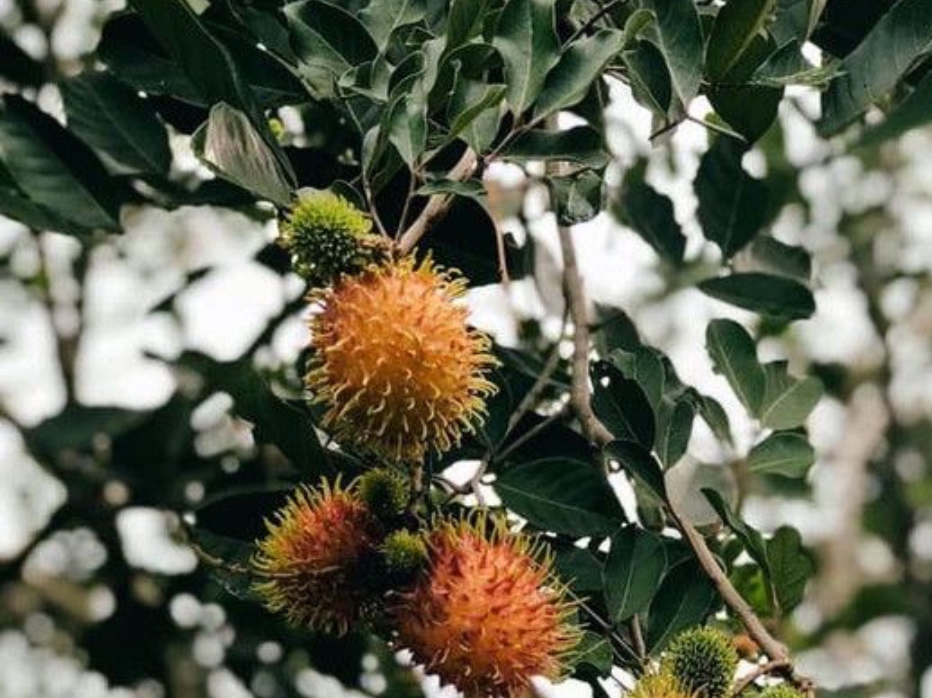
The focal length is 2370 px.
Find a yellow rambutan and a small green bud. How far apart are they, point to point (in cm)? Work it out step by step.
Yellow rambutan: pixel (398, 360), depth ≈ 67.4 cm
Small green bud: pixel (328, 238), depth ≈ 67.8 cm
Difference in the image plane ≈ 4.1 cm
Depth difference = 67.8 − 67.4 = 0.4 cm
Distance = √(difference in the image plane² + depth difference²) = √(4.1² + 0.4²) = 4.1 cm
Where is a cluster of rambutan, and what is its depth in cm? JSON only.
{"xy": [378, 513], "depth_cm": 72.1}
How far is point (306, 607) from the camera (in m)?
0.733
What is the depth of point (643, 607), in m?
0.769
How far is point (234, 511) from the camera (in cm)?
82.6
